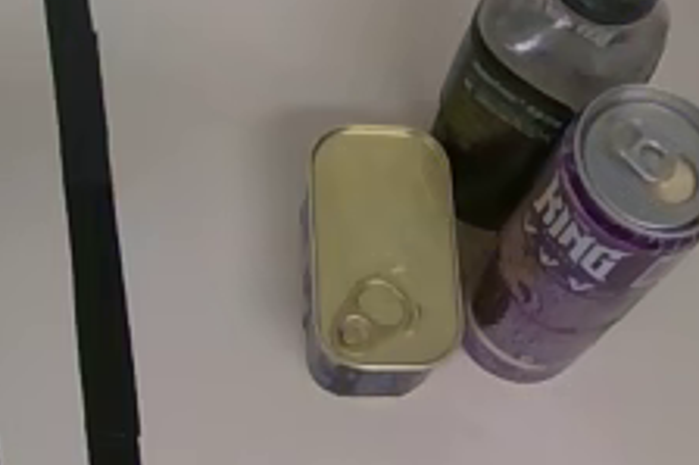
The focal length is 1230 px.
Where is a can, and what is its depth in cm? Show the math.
Position in the image: (631, 191)
Edges: (528, 197), (657, 283)
Apparent size = √((657 − 528)² + (283 − 197)²) = 155 px
Real size ≈ 5.2 cm
Depth = focal length × real size ÷ apparent size = 1230 × 5.2 ÷ 155 = 41.3 cm
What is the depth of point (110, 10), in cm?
52.8
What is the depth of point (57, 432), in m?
0.457
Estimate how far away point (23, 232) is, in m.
0.482
